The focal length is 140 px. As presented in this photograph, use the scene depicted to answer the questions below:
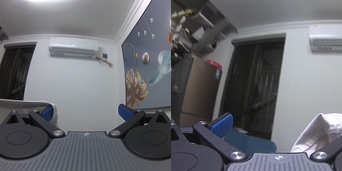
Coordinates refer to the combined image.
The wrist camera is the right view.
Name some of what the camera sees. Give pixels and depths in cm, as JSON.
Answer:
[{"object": "dark doorway", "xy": [255, 81], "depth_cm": 202.4}]

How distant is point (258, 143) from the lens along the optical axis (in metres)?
1.446

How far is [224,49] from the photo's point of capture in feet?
7.781

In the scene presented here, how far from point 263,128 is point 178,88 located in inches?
51.20

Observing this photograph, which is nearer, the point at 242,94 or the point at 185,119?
the point at 185,119

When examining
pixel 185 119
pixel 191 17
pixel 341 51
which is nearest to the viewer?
pixel 341 51

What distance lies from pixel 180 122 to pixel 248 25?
168.8 centimetres

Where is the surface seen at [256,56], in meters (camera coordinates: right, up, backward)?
(0.002, 0.428, -2.071)

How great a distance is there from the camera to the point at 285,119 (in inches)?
60.02

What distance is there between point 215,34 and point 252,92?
1.134m

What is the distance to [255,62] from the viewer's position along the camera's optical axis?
2059 mm

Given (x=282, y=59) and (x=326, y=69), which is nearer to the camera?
(x=326, y=69)

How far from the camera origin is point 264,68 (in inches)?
78.34

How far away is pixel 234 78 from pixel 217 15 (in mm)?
1101

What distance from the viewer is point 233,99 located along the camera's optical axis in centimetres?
212.9

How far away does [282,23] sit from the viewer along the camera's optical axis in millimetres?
1808

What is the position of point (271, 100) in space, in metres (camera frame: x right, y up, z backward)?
(0.192, -0.190, -1.787)

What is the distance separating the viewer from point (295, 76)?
1.593m
